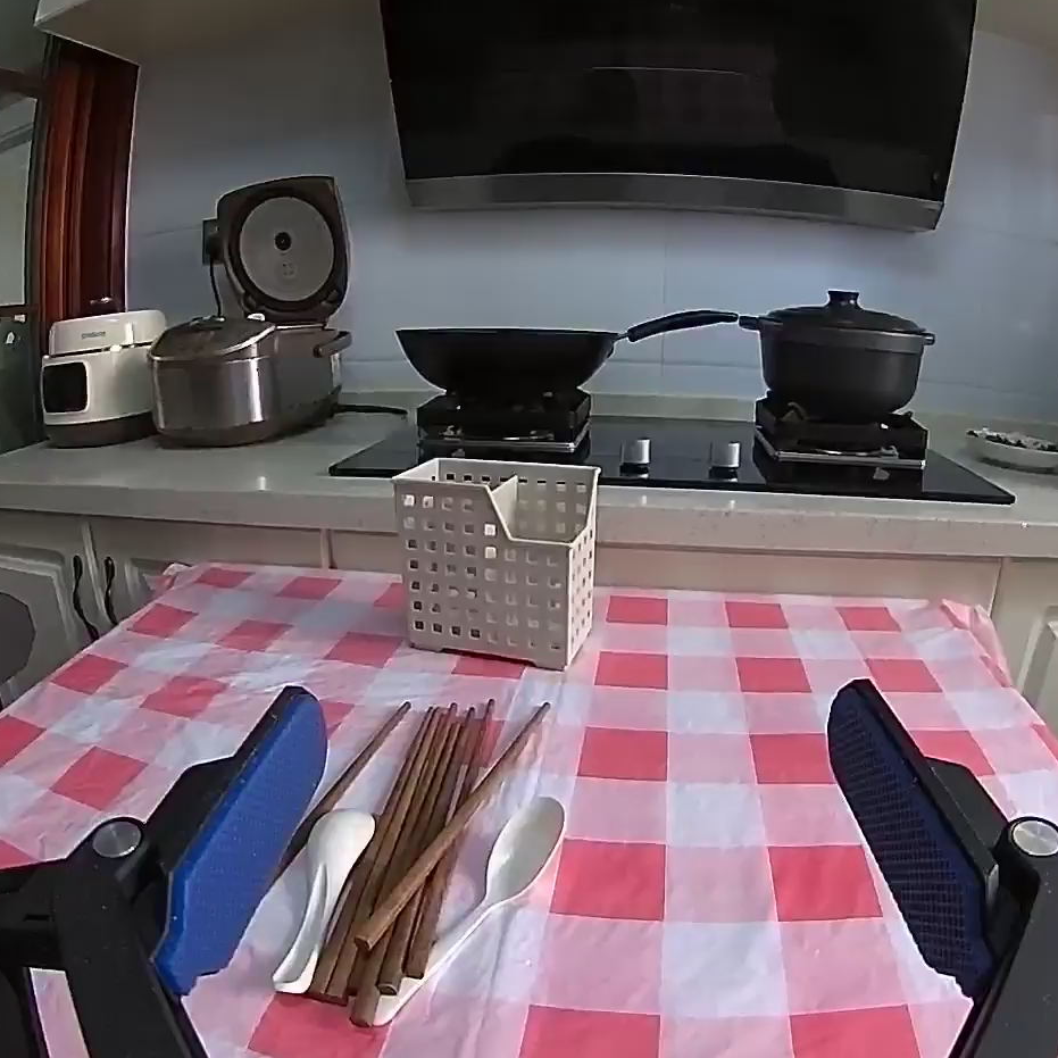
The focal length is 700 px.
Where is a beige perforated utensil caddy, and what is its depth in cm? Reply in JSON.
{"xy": [494, 540], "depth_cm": 52.8}
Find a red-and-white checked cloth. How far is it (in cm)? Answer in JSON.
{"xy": [709, 1027], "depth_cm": 23.4}
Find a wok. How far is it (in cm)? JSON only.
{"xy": [463, 360], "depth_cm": 86.9}
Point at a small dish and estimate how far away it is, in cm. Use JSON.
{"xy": [1006, 448], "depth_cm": 89.7}
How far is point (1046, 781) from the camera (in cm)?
37.1
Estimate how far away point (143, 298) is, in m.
1.29
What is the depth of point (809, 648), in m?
0.58
